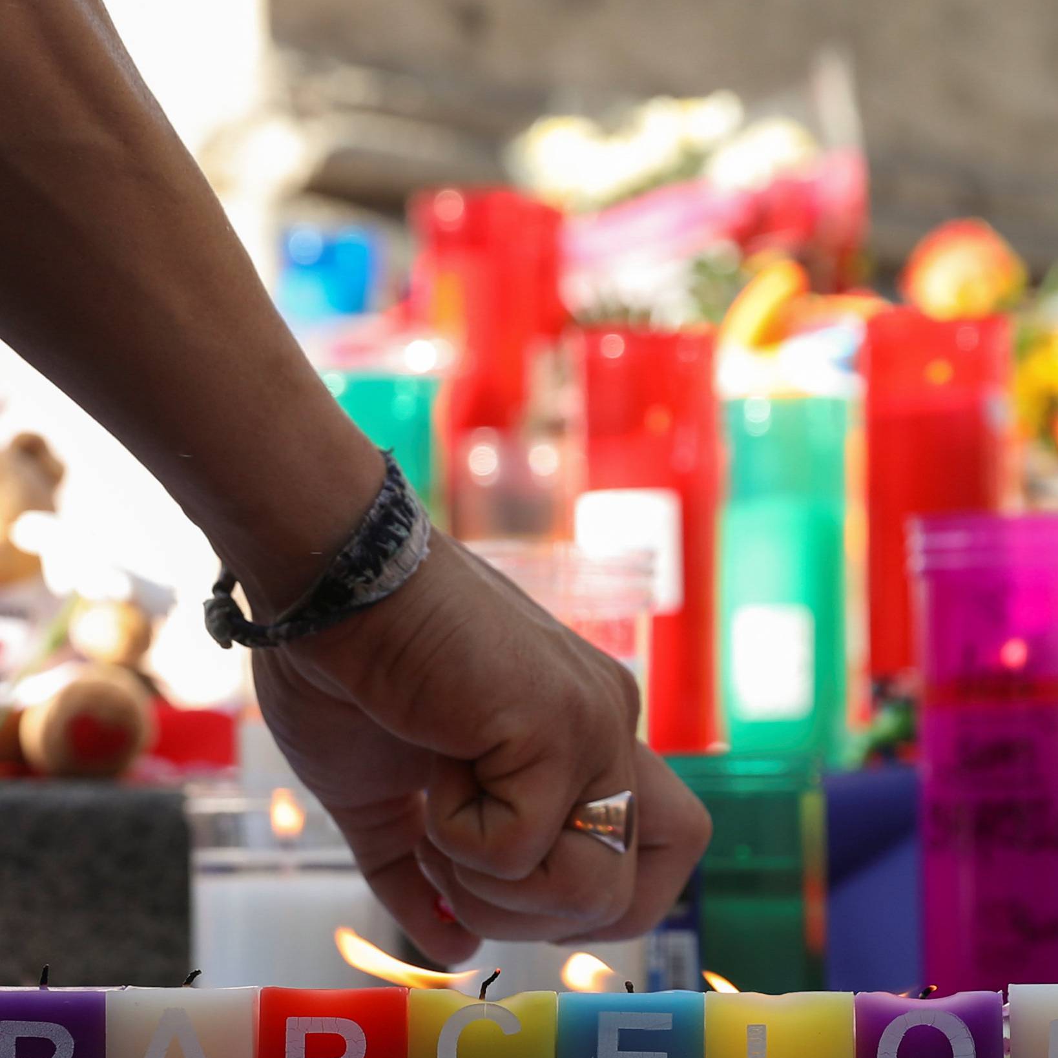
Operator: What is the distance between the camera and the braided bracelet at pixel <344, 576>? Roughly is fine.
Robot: It's roughly 820 mm from the lens.
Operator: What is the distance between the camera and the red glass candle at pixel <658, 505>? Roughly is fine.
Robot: It's roughly 1233 mm from the lens.
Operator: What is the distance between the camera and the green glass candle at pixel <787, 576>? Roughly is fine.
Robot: It's roughly 1267 mm from the lens.
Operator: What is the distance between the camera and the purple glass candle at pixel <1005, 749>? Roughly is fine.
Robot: It's roughly 1024 mm from the lens.
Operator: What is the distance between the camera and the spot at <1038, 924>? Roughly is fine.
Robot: It's roughly 1014 mm from the lens.
